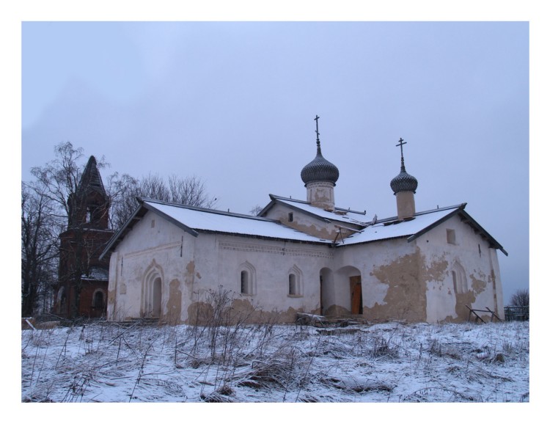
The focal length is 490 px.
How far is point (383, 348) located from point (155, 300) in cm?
1114

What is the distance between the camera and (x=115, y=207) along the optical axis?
93.7 ft

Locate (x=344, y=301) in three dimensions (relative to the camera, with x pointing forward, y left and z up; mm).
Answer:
(20094, -2825, -3662)

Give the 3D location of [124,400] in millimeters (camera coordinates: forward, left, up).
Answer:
(5195, 1588, -1983)

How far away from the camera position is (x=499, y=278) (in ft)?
70.1

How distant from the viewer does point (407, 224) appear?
19688 millimetres

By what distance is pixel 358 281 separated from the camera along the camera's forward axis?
20.5m

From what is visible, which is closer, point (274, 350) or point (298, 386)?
point (298, 386)

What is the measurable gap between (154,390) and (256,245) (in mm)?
12196

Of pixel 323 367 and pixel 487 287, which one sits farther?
pixel 487 287

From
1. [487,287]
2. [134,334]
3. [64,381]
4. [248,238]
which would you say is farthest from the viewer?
[487,287]

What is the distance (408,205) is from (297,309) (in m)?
6.80

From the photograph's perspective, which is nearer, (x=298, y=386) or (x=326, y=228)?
(x=298, y=386)

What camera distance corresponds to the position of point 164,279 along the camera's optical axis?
16859mm

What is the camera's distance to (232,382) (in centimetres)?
570

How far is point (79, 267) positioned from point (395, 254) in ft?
44.3

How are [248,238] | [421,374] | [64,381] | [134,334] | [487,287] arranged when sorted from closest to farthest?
[64,381] → [421,374] → [134,334] → [248,238] → [487,287]

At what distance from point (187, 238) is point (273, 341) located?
24.9 ft

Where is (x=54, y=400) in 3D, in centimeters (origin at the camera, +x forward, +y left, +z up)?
(504, 225, -192)

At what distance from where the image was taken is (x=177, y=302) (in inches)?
627

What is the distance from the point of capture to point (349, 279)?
67.4 feet

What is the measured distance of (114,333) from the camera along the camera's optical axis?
34.0ft

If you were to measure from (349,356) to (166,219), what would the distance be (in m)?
9.80
